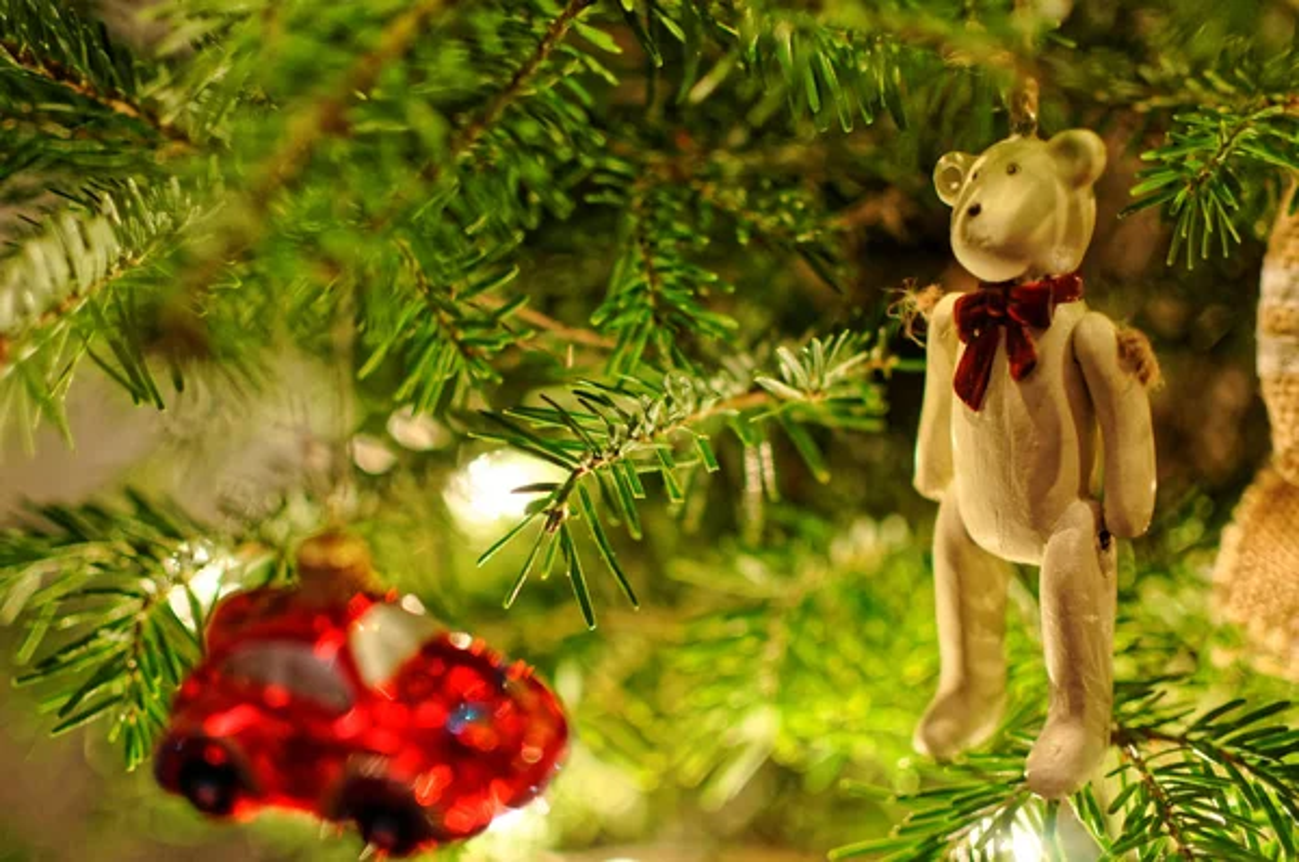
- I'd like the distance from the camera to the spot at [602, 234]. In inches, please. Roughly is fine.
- 17 in
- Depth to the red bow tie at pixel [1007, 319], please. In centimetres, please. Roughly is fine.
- 29 cm
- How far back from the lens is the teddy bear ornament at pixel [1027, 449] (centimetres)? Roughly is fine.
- 29 cm
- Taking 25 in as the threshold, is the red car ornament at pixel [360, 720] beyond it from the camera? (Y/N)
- N
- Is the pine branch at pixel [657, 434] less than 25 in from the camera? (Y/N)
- Y
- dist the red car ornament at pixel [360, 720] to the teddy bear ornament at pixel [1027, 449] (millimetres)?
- 135 mm
